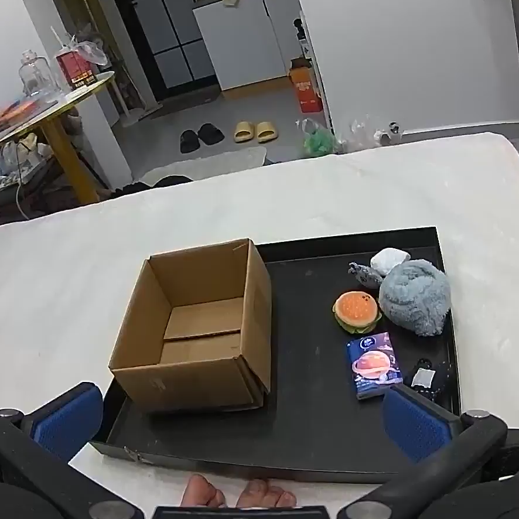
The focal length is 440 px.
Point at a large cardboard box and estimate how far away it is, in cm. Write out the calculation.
Location: (195, 334)
Opposite edges: (121, 327), (270, 323)
Span in the image = sqrt((270 - 121)^2 + (327 - 323)^2) = 149 px
Actual span: about 16.4 cm
Distance from the camera = focal length * actual span / span in the image = 440 * 16.4 / 149 = 48.4 cm
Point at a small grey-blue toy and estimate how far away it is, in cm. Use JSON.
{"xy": [416, 289], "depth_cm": 40.8}
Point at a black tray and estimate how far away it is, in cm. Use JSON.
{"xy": [312, 432], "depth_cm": 39.5}
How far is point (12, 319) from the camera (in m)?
0.730
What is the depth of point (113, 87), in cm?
289.5
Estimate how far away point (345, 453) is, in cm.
36.7
